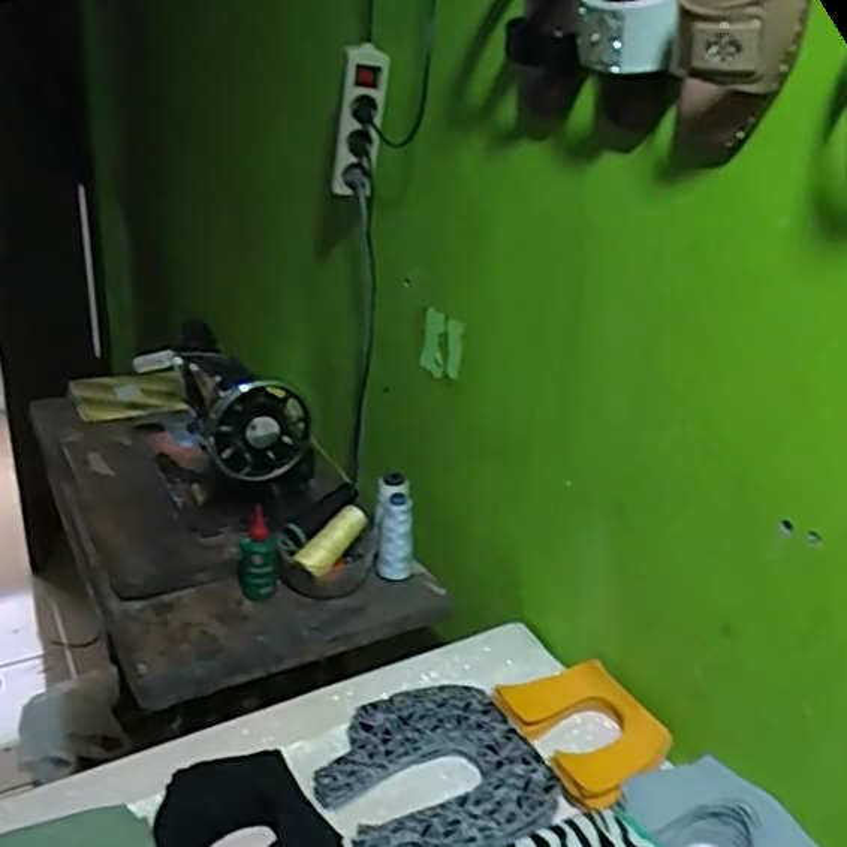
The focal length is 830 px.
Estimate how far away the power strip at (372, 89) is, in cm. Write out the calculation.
Opposite edges: (368, 42), (351, 196)
Physical size ≈ 19.2 cm
Size in pixels = √((368 − 351)² + (196 − 42)²) = 155 px
Depth = focal length × physical size ÷ size in pixels = 830 × 19.2 ÷ 155 = 102.8 cm
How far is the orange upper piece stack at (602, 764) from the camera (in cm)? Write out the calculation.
Opposite edges: (517, 683), (610, 805)
Physical size ≈ 15.4 cm
Size in pixels = √((610 − 517)² + (805 − 683)²) = 153 px
Depth = focal length × physical size ÷ size in pixels = 830 × 15.4 ÷ 153 = 83.5 cm
